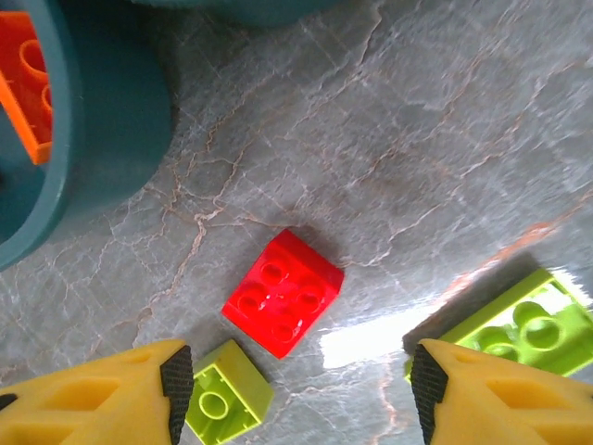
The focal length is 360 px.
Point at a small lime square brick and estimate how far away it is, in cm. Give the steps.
Location: (223, 401)
Edge pixels: (188, 424), (258, 370)
Apparent size = √((258 - 188)² + (424 - 370)²) = 88 px
True size ≈ 3.7 cm
Distance from the camera = focal length · true size / apparent size = 360 · 3.7 / 88 = 15.1 cm
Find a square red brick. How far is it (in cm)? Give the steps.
Location: (283, 307)
Edge pixels: (251, 337), (316, 252)
Apparent size = √((316 - 251)² + (337 - 252)²) = 107 px
True size ≈ 4.3 cm
Distance from the camera = focal length · true size / apparent size = 360 · 4.3 / 107 = 14.5 cm
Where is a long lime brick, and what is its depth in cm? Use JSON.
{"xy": [514, 324], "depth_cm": 12.7}
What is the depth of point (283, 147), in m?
0.142
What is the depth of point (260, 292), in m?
0.136
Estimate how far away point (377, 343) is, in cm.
15.1
